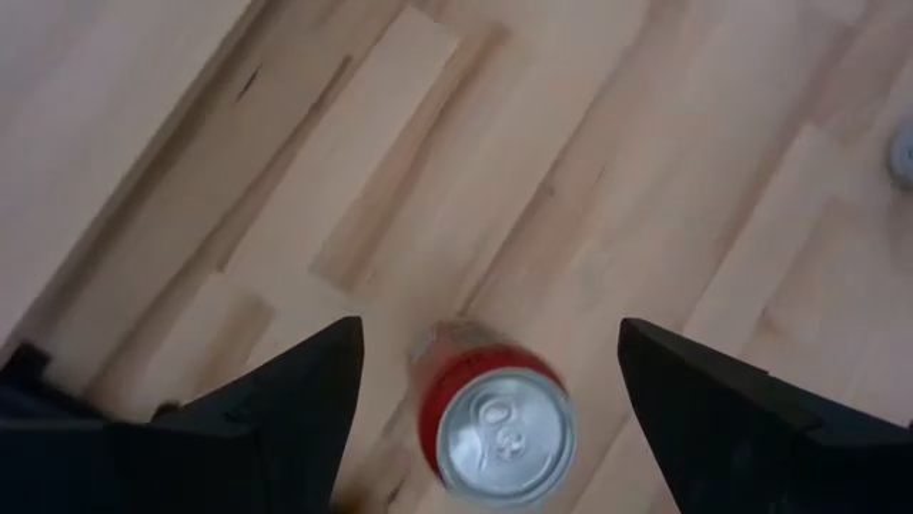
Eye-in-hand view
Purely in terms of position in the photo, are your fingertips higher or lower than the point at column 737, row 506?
Higher

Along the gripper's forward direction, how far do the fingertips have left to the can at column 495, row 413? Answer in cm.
Approx. 4.8 cm

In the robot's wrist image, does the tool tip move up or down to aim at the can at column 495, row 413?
Down

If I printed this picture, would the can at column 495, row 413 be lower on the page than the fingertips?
Yes

